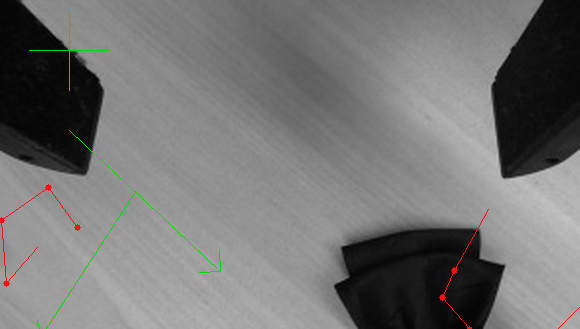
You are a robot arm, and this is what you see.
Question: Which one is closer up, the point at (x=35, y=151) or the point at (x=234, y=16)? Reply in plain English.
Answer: The point at (x=35, y=151).

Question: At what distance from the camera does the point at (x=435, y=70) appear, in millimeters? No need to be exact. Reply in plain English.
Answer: 148 mm, roughly.

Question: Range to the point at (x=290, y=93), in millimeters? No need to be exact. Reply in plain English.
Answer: Close to 156 mm.

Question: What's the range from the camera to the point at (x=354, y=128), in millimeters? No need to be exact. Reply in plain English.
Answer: Roughly 152 mm.

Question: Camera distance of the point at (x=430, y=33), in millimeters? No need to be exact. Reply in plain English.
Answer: Estimated at 149 mm.

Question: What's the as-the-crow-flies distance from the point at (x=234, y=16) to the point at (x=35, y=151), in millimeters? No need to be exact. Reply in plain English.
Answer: About 98 mm.

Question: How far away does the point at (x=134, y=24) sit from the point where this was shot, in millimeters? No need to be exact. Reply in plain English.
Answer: I'd say 168 mm.

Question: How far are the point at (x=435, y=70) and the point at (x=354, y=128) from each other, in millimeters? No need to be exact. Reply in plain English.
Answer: Around 36 mm.

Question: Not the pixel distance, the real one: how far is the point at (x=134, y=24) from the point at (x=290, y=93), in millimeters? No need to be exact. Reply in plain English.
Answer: Around 65 mm.

